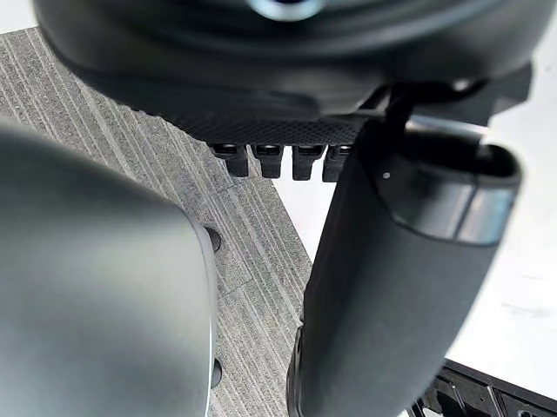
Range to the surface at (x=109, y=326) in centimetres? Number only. 6.2
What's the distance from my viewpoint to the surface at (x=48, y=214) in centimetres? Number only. 8.2
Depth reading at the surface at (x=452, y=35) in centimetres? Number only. 4.0
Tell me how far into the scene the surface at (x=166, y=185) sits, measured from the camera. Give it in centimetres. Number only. 55.4
